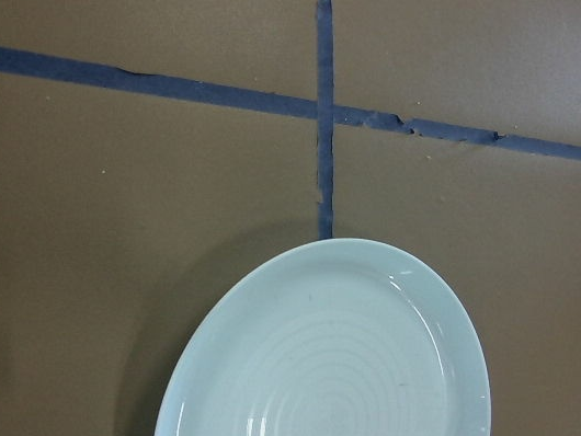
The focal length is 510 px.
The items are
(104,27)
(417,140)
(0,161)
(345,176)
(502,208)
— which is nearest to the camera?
(0,161)

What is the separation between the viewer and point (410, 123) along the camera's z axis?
296 mm

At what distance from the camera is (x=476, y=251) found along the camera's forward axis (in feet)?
1.03

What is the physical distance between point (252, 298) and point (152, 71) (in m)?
0.11

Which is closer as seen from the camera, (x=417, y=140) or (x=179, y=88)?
(x=179, y=88)

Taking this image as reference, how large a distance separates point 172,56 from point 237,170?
2.33 inches

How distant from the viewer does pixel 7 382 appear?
0.637 ft

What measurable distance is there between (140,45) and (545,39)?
0.915 ft

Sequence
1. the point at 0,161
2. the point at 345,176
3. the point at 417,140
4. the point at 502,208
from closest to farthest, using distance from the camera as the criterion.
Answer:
1. the point at 0,161
2. the point at 345,176
3. the point at 417,140
4. the point at 502,208

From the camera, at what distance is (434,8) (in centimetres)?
30.9

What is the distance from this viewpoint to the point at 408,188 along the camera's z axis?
0.29 m

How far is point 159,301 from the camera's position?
22.3cm

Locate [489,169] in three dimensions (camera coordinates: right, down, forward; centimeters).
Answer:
(12.6, -3.1, 32.4)

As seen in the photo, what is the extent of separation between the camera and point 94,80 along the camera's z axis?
0.22m

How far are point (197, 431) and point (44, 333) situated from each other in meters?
0.08

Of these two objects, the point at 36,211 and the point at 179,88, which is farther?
the point at 179,88

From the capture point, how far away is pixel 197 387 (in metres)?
0.22

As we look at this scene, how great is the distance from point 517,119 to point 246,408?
252 millimetres

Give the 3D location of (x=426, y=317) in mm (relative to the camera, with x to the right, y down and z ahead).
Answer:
(76, 56, 285)

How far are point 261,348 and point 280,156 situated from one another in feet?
0.31

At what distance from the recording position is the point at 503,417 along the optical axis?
0.32 m

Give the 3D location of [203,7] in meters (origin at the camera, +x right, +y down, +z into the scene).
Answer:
(-0.041, -0.099, 0.241)

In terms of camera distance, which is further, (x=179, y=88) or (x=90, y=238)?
(x=179, y=88)
